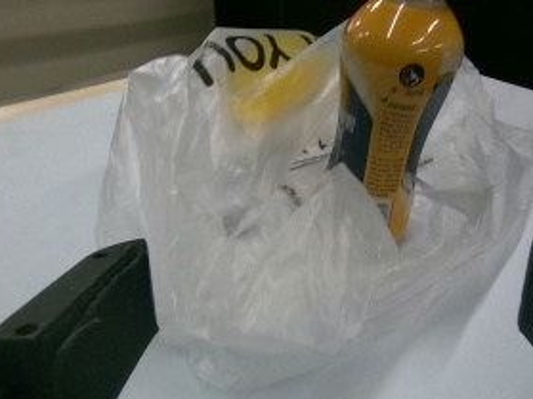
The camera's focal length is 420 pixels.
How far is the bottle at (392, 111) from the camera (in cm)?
21.7
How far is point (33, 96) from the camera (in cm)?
141.7
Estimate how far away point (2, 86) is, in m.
1.342
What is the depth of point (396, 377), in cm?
19.9
